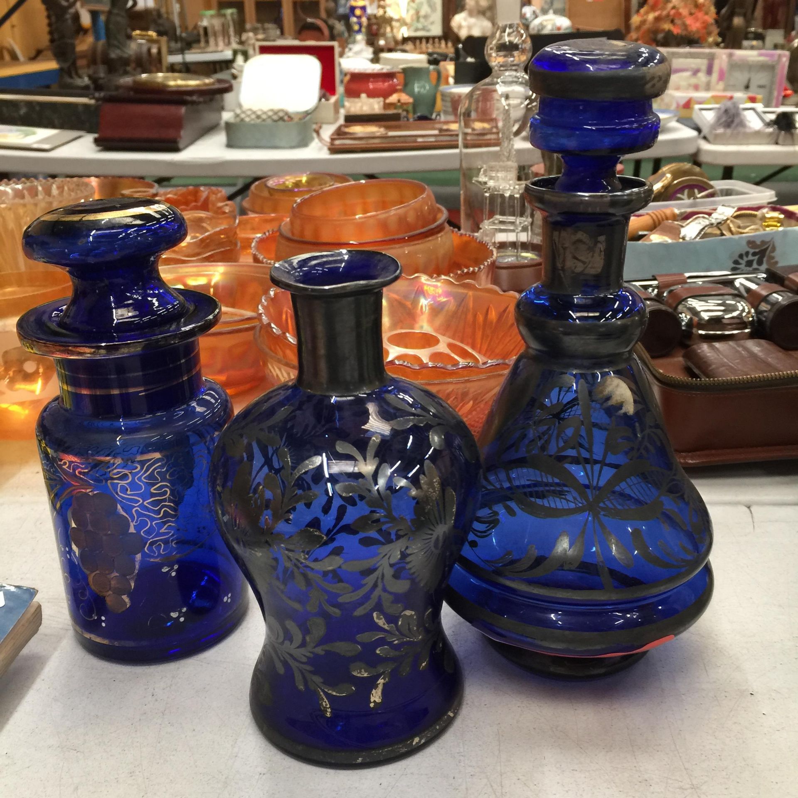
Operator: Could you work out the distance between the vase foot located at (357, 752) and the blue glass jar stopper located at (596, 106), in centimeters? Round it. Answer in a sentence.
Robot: The straight-line distance between the vase foot located at (357, 752) and the blue glass jar stopper located at (596, 106) is 26 centimeters.
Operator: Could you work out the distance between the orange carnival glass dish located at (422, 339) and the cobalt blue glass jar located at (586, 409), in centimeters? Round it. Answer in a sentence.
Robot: The straight-line distance between the orange carnival glass dish located at (422, 339) and the cobalt blue glass jar located at (586, 409) is 21 centimeters.
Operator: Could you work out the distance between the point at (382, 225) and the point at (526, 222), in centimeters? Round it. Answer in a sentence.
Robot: The straight-line distance between the point at (382, 225) and the point at (526, 222) is 21 centimeters.
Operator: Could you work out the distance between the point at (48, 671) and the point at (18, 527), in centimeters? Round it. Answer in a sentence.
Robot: The straight-line distance between the point at (48, 671) and the point at (18, 527) is 11 centimeters.
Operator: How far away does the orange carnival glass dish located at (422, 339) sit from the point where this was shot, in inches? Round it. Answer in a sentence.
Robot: From the lens, the orange carnival glass dish located at (422, 339) is about 27 inches away.
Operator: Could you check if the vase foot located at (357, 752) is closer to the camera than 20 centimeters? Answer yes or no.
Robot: No
